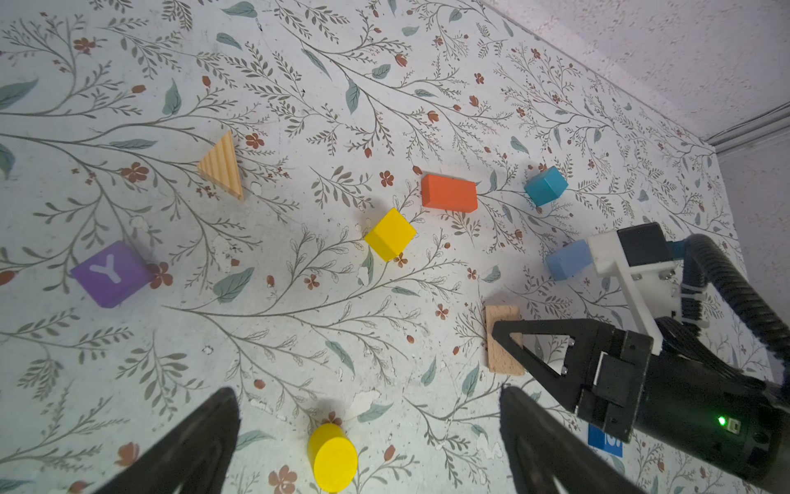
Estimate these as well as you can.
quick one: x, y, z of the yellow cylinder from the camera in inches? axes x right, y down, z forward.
(-1.1, 5.0, 7.3)
